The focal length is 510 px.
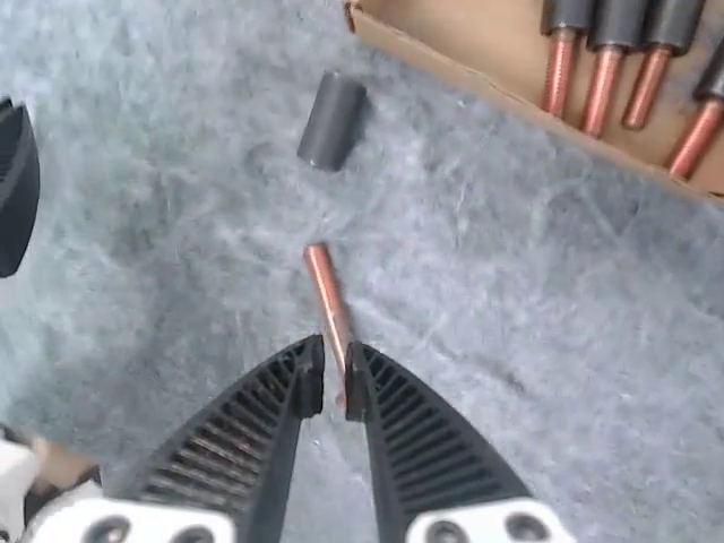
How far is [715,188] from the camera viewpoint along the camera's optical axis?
0.21 metres

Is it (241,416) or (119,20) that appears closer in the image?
(241,416)

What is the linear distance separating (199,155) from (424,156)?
10.1 cm

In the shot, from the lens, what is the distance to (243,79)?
223 millimetres

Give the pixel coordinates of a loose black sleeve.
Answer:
[330, 120]

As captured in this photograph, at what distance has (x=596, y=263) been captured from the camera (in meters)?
0.22

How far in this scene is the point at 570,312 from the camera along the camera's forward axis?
225 mm

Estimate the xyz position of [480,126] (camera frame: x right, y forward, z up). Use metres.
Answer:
(0.051, 0.214, 0.059)

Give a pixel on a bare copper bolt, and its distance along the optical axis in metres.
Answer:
(325, 296), 0.223 metres

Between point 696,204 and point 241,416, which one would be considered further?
point 696,204

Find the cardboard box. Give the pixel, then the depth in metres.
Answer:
(453, 70), 0.185 metres

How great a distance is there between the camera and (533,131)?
21.3cm

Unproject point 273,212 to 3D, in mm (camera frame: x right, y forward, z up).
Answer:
(-37, 227, 25)

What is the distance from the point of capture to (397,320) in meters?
0.23

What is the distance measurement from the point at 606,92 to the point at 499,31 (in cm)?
4.8

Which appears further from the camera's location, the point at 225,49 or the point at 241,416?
the point at 225,49

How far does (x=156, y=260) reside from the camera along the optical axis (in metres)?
0.24

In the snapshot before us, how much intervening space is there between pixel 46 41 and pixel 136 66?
42 millimetres

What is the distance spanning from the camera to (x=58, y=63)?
0.751 ft

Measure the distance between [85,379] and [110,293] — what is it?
45mm
